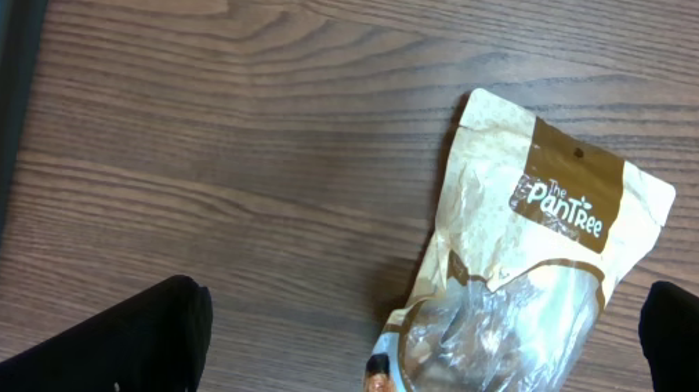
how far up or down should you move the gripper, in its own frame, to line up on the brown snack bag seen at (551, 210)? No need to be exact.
down by 8 centimeters
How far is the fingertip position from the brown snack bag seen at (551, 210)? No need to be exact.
about 18 centimeters
